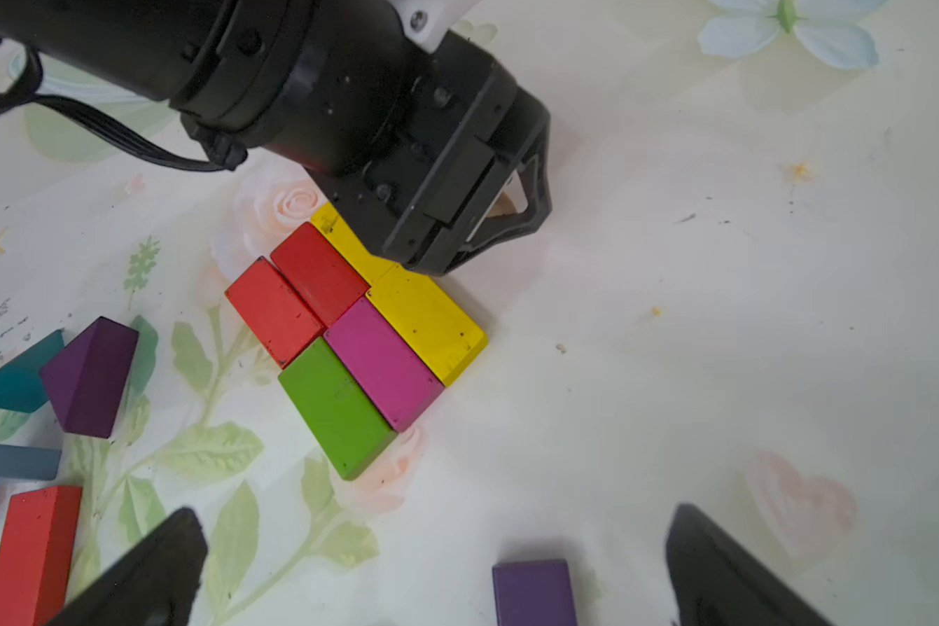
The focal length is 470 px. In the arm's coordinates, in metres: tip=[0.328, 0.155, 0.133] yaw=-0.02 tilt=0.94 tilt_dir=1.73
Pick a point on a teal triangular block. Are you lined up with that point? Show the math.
Teal triangular block: pixel (13, 388)
Spot straight below the gripper: (501, 515)
Error right in the picture ≈ -0.262 m
Error up in the picture ≈ 0.054 m
Picture right, in the arm's axes = (cos(yaw), sin(yaw)) = (cos(-0.02), sin(-0.02)) = (1.000, -0.020)
Picture up, in the arm's axes = (-sin(yaw), cos(yaw)) = (0.020, 1.000)
Move = error right × picture right + error up × picture up = -0.262 × (1.000, -0.020) + 0.054 × (0.020, 1.000) = (-0.261, 0.059) m
Target = tip + move = (0.328, 0.155) + (-0.261, 0.059) = (0.067, 0.214) m
Length of the move = √((-0.261)² + 0.059²) = 0.268 m
Lined up (within 0.02 m)? 0.268 ≥ 0.02, so no
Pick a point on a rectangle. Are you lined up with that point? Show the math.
Rectangle: pixel (382, 363)
Spot straight below the gripper: (501, 515)
Error right in the picture ≈ -0.052 m
Error up in the picture ≈ 0.060 m
Picture right, in the arm's axes = (cos(yaw), sin(yaw)) = (cos(-0.02), sin(-0.02)) = (1.000, -0.020)
Picture up, in the arm's axes = (-sin(yaw), cos(yaw)) = (0.020, 1.000)
Move = error right × picture right + error up × picture up = -0.052 × (1.000, -0.020) + 0.060 × (0.020, 1.000) = (-0.051, 0.061) m
Target = tip + move = (0.328, 0.155) + (-0.051, 0.061) = (0.277, 0.216) m
Length of the move = √((-0.051)² + 0.061²) = 0.080 m
Lined up (within 0.02 m)? 0.080 ≥ 0.02, so no
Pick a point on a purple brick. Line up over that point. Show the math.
Purple brick: pixel (83, 377)
Spot straight below the gripper: (501, 515)
Error right in the picture ≈ -0.214 m
Error up in the picture ≈ 0.058 m
Picture right, in the arm's axes = (cos(yaw), sin(yaw)) = (cos(-0.02), sin(-0.02)) = (1.000, -0.020)
Picture up, in the arm's axes = (-sin(yaw), cos(yaw)) = (0.020, 1.000)
Move = error right × picture right + error up × picture up = -0.214 × (1.000, -0.020) + 0.058 × (0.020, 1.000) = (-0.213, 0.062) m
Target = tip + move = (0.328, 0.155) + (-0.213, 0.062) = (0.115, 0.217) m
Length of the move = √((-0.213)² + 0.062²) = 0.222 m
Already lined up (within 0.02 m)? 0.222 ≥ 0.02, so no
